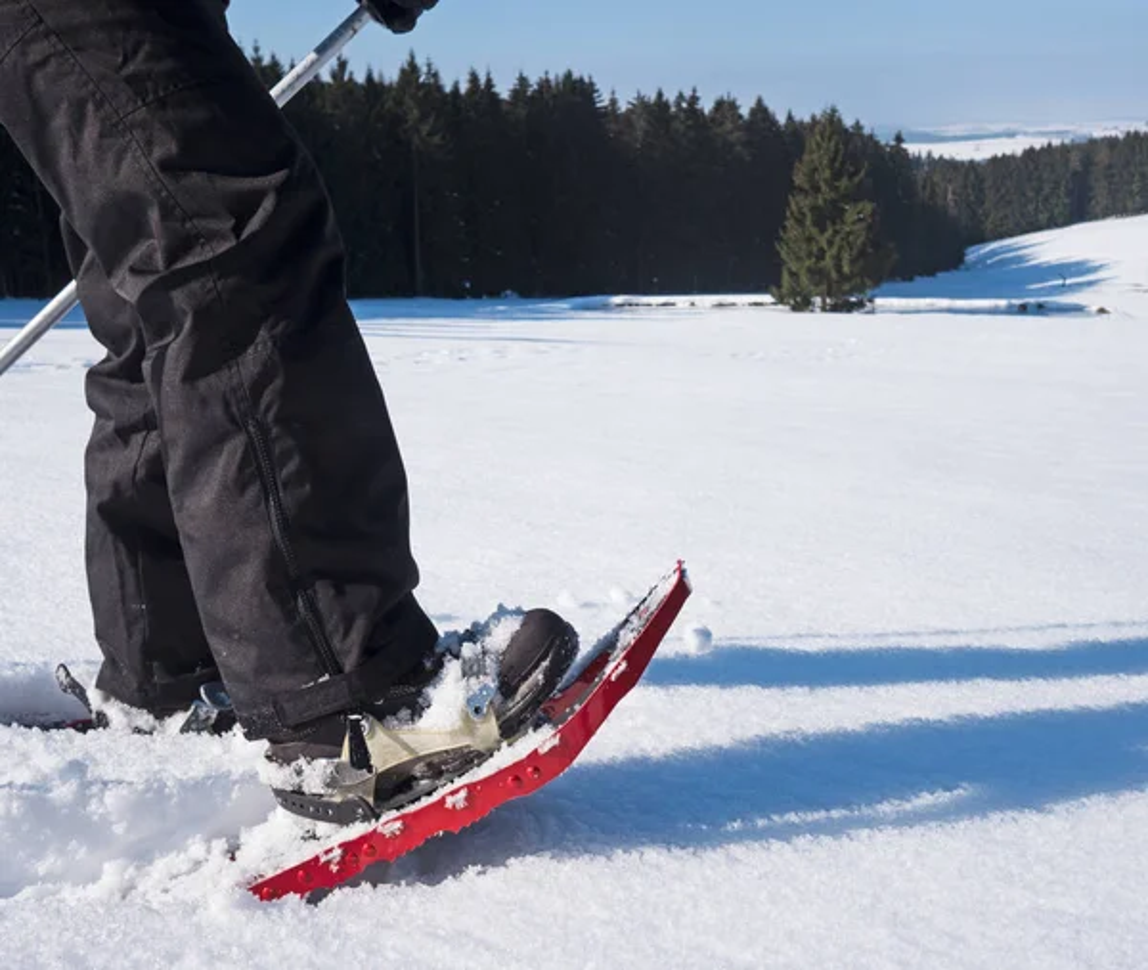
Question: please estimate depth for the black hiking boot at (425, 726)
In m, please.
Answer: Roughly 1.48 m

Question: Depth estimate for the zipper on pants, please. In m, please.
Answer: Roughly 1.45 m

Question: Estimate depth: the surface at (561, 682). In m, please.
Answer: Roughly 1.53 m

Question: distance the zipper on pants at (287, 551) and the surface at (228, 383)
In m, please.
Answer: Roughly 0.15 m

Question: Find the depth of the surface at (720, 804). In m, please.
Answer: Roughly 1.57 m

